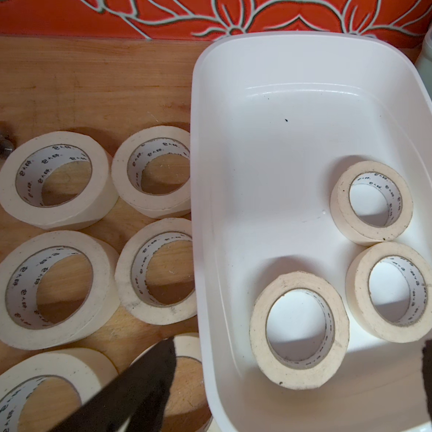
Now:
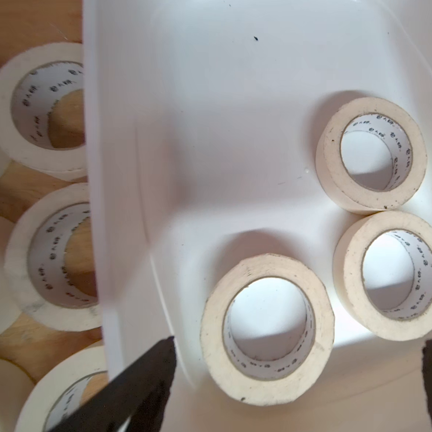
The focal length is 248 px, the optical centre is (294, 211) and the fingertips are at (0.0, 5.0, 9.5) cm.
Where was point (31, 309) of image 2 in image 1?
[131, 306]
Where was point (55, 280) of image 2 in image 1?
[143, 288]
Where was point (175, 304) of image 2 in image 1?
[228, 309]
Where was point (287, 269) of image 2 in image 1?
[312, 283]
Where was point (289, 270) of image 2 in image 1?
[314, 284]
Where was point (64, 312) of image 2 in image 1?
[153, 309]
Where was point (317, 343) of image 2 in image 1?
[336, 341]
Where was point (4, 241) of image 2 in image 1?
[115, 257]
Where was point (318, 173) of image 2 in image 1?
[332, 214]
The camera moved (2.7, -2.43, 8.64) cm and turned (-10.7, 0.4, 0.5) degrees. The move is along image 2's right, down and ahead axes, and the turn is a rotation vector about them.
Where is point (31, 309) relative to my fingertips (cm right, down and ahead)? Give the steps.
Match in image 1: (131, 306)
Lens distortion: small
Corrected for the turn = (131, 306) rotated by (10.7, -0.4, -0.5) degrees = (138, 258)
Shift in x = 138 - 31 = 107 px
Pixels from centre = 138 - 294 = -156 px
Depth = (focal length × move right - pixels from centre × move ahead) / shift = (248 × 2.7 - (-156) × 8.64) / 107 = (669.6 - (-1347.84)) / 107 = 2017.44 / 107 = 18.9 cm
Right of the camera ≈ -20.2 cm
Down from the camera ≈ 7.0 cm
From the fingertips = (right, down, depth) - fingertips = (-20.2, 7.0, 18.9) - (0.0, 5.0, 9.5) = (-20.2, 2.0, 9.4) cm
Between the fingers? no
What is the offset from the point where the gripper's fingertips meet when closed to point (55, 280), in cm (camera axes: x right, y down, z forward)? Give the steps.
Match in image 1: (143, 288)
Lens distortion: small
Corrected for the turn = (143, 288) rotated by (10.7, -0.4, -0.5) degrees = (147, 241)
Shift in x = 147 - 55 = 92 px
Pixels from centre = 147 - 294 = -147 px
Depth = (focal length × move right - pixels from centre × move ahead) / shift = (248 × 2.7 - (-147) × 8.64) / 92 = (669.6 - (-1270.08)) / 92 = 1939.68 / 92 = 21.1 cm
Right of the camera ≈ -20.5 cm
Down from the camera ≈ 5.5 cm
From the fingertips = (right, down, depth) - fingertips = (-20.5, 5.5, 21.1) - (0.0, 5.0, 9.5) = (-20.5, 0.5, 11.6) cm
Between the fingers? no
